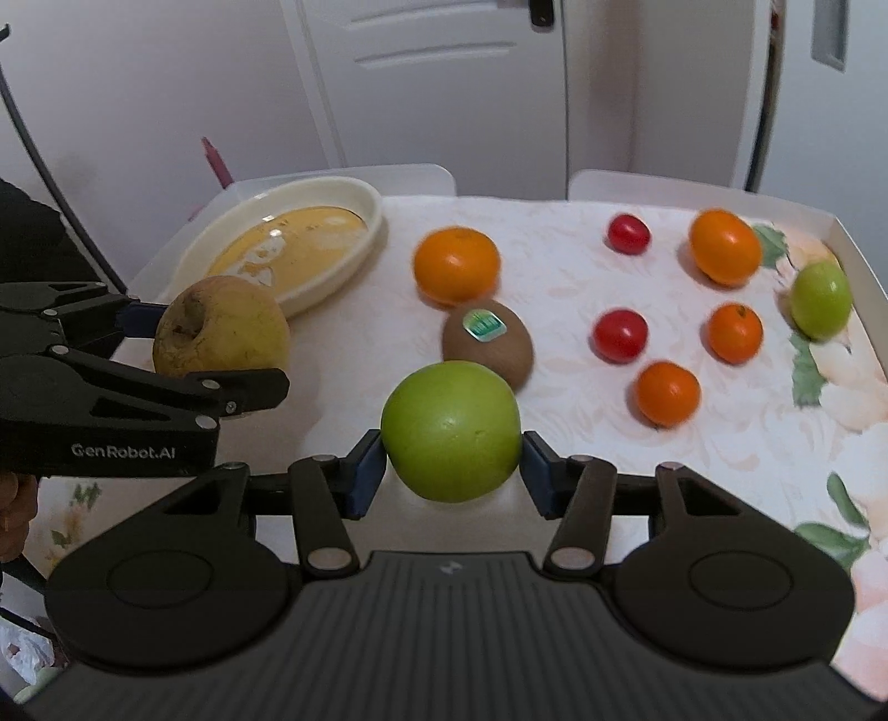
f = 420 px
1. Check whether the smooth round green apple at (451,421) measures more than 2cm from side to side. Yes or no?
Yes.
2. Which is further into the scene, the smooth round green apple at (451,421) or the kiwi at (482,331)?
The kiwi.
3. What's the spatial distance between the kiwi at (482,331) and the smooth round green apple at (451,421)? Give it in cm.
Approximately 9.5cm.
